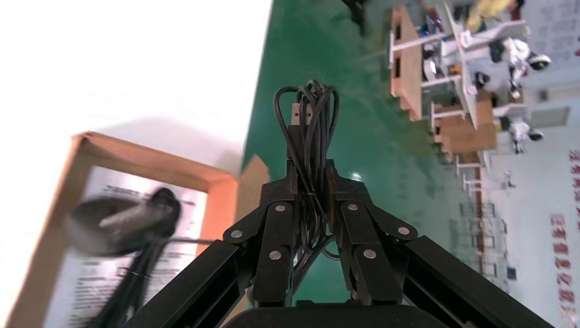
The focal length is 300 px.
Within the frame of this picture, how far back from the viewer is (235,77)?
19.21 inches

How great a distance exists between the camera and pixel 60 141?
29.6 cm

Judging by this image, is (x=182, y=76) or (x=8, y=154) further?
(x=182, y=76)

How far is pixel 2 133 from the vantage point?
10.37 inches

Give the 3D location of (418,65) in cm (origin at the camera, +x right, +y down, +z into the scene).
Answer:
(160.6, -129.8, 377.2)

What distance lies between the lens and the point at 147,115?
1.203 feet

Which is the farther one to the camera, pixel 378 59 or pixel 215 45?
pixel 378 59

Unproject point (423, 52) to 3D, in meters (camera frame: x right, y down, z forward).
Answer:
(1.906, -1.663, 4.307)

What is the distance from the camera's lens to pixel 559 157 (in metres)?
4.621

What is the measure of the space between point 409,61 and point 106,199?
12.299 ft

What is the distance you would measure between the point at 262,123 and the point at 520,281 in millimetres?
5239

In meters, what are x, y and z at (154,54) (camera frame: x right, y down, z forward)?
(-0.175, -0.144, 0.378)

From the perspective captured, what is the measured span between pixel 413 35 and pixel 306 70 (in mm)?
2472

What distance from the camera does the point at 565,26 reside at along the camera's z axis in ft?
13.325

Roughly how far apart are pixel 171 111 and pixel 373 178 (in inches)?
102.17

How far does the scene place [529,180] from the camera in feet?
15.738

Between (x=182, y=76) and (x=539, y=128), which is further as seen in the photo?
(x=539, y=128)

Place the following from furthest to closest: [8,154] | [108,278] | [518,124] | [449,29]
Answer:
1. [518,124]
2. [449,29]
3. [108,278]
4. [8,154]

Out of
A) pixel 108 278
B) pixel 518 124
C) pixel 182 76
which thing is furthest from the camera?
pixel 518 124

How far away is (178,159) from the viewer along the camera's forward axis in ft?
1.125

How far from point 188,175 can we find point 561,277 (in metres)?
5.982

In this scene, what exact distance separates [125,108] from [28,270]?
0.608 feet

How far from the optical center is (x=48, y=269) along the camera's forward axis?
0.899 ft
